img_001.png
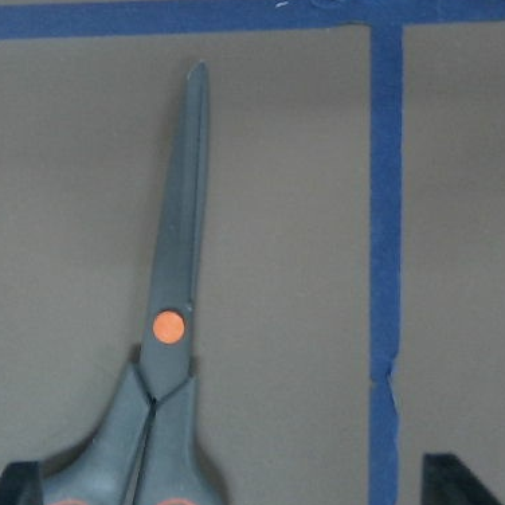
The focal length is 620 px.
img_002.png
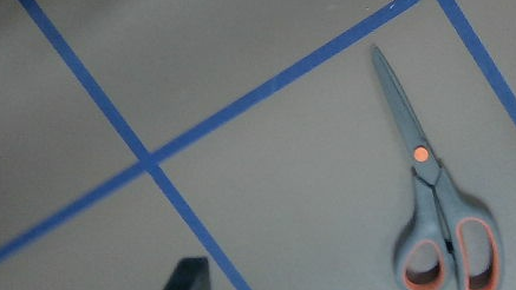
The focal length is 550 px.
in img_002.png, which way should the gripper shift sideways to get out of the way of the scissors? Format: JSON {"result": "left"}
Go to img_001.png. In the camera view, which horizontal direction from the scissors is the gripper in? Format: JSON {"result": "right"}
